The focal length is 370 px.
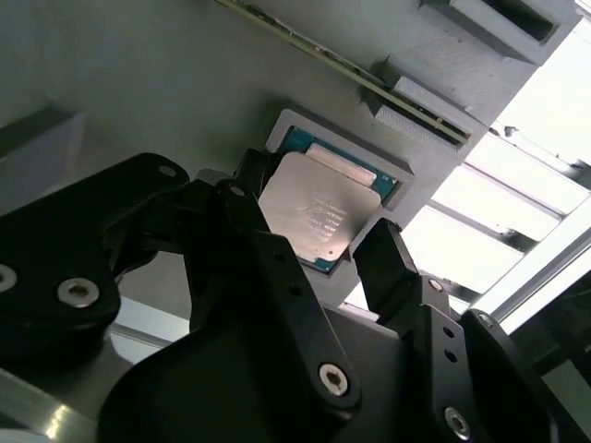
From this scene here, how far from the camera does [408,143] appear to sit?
0.14 m

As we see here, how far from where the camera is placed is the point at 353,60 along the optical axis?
12.9 cm

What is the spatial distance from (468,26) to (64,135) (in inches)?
5.83

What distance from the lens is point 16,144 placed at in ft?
0.38

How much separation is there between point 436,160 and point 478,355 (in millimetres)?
80

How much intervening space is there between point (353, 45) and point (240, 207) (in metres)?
0.07

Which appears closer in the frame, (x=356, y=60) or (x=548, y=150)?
(x=356, y=60)

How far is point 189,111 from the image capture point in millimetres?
141

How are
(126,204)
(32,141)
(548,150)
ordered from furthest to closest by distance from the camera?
(548,150) → (32,141) → (126,204)

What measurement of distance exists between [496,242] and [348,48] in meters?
0.12

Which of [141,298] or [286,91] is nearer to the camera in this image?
[286,91]

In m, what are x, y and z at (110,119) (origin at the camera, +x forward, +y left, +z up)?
(0.143, 0.072, 0.040)

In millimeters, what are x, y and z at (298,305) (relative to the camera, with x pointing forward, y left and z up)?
(74, -1, -17)

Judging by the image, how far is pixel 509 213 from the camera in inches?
6.72

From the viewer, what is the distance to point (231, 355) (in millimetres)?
67

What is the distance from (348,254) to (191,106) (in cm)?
8.9

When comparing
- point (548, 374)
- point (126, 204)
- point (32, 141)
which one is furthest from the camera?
point (548, 374)

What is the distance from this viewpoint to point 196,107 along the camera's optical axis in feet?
0.46

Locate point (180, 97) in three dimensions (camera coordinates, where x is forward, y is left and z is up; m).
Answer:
(0.138, 0.043, 0.046)

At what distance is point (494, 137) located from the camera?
151 mm

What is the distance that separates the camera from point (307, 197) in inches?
5.64

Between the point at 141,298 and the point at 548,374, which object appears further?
the point at 548,374

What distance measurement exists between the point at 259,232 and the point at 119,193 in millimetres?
35
